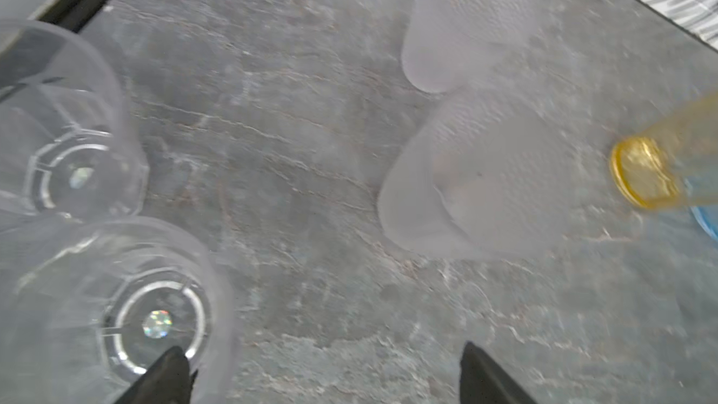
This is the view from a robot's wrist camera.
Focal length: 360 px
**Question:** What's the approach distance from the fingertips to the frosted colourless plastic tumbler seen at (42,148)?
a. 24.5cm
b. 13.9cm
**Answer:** b

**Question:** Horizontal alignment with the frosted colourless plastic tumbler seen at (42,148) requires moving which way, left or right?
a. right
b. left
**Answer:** b

